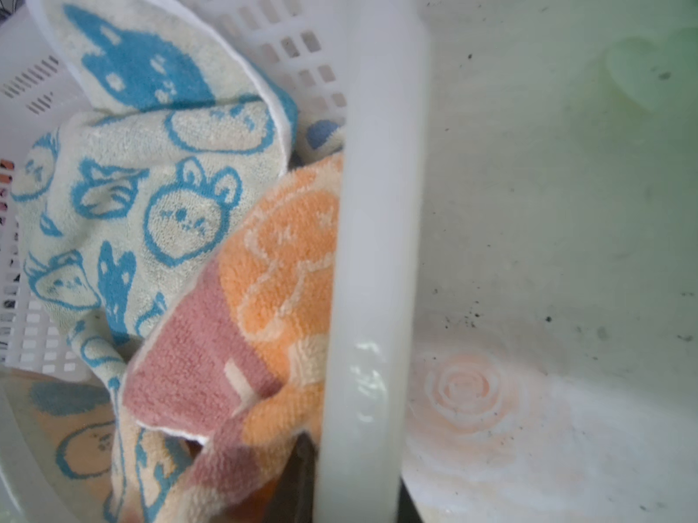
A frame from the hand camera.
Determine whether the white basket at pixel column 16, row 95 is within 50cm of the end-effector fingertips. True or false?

true

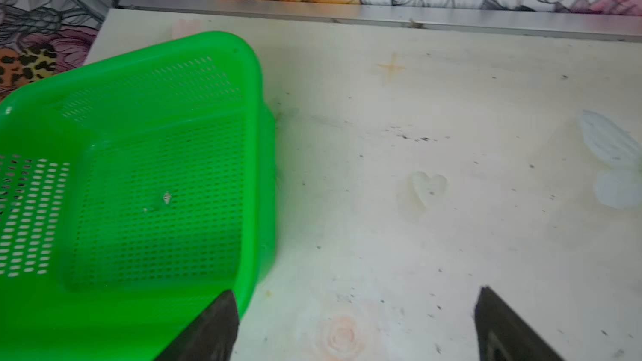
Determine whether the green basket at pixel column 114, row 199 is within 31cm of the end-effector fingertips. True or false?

false

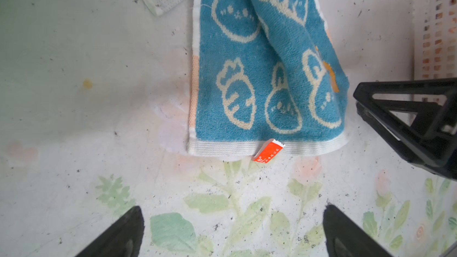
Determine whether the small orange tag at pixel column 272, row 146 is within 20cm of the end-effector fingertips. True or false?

true

